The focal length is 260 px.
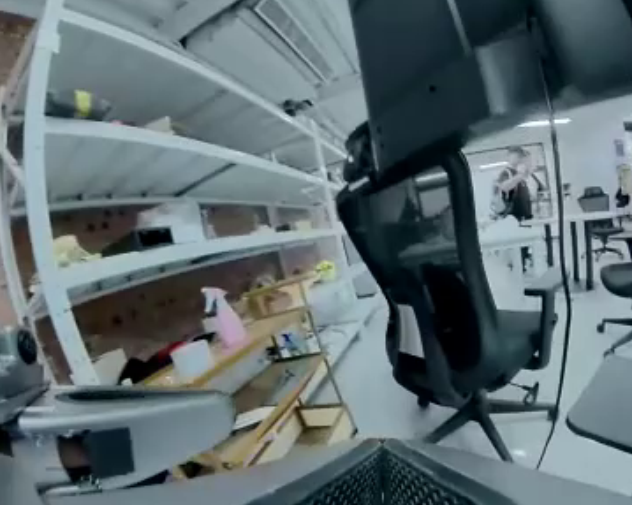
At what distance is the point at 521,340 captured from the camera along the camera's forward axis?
55.5 cm

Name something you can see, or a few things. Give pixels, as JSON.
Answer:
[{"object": "cable", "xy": [567, 310]}]

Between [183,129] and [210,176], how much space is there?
0.470m

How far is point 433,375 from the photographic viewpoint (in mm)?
605

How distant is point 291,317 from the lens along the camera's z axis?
1.003 metres

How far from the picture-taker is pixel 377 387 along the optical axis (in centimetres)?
139.6

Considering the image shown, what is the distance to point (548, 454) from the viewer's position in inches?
20.24

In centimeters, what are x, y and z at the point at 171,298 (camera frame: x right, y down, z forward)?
(-82.4, 23.1, 147.9)

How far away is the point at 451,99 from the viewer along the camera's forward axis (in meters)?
0.321

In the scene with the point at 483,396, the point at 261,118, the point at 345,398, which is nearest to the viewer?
the point at 483,396

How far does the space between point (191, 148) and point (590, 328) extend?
2394 mm

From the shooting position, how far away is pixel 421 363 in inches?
26.07

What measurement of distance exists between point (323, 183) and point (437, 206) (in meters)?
1.715

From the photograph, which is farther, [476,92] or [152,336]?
[152,336]

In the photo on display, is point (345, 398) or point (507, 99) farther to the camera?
point (345, 398)

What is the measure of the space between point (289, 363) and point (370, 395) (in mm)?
579

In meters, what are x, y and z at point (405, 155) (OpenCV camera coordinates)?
(0.148, -0.173, 0.443)

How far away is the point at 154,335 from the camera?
4.342ft
